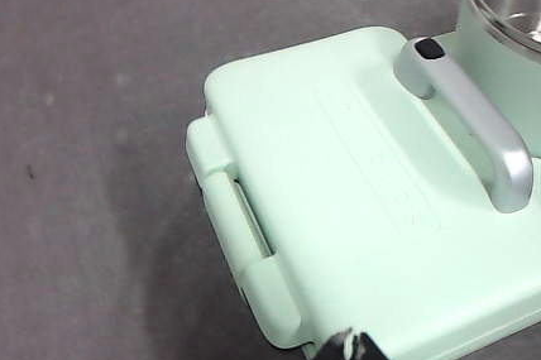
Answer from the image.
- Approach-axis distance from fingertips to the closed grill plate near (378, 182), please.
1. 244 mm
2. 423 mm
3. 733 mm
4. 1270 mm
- 1.
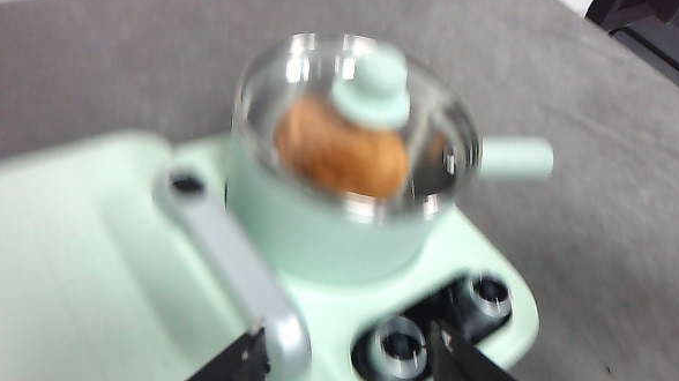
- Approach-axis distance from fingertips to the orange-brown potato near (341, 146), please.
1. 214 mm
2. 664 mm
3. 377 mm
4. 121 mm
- 1.
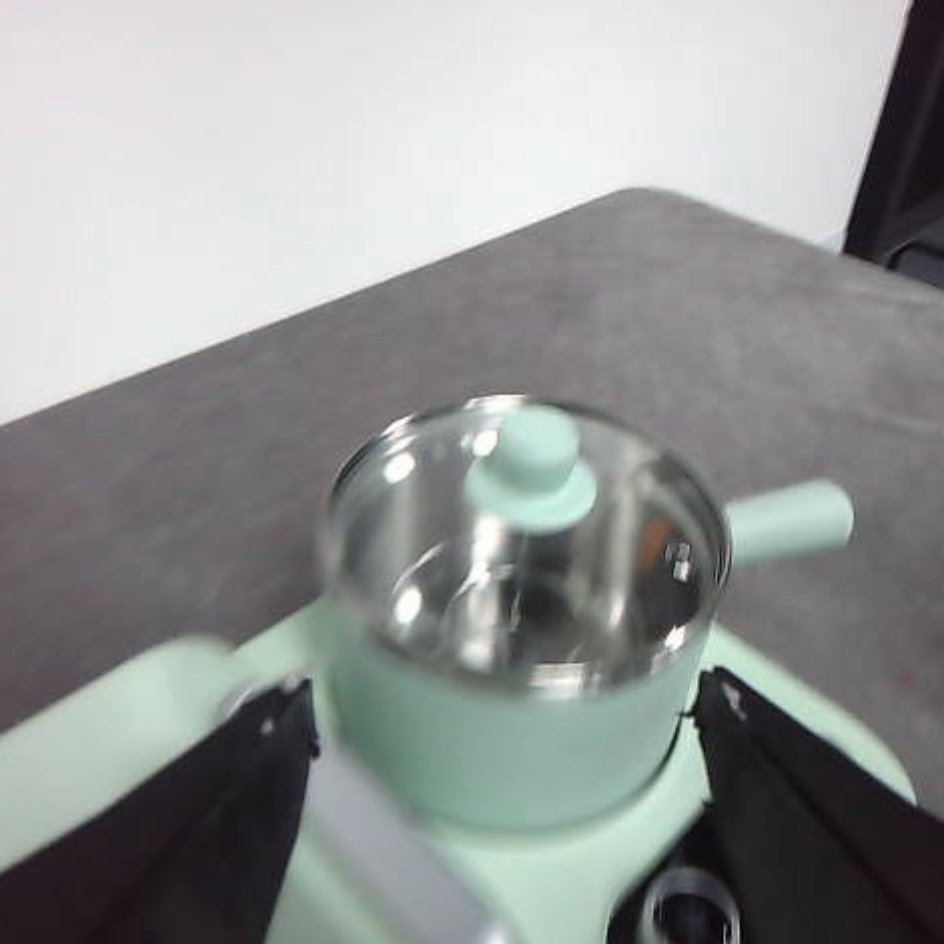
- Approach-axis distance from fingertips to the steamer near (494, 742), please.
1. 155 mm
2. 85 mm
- 1.
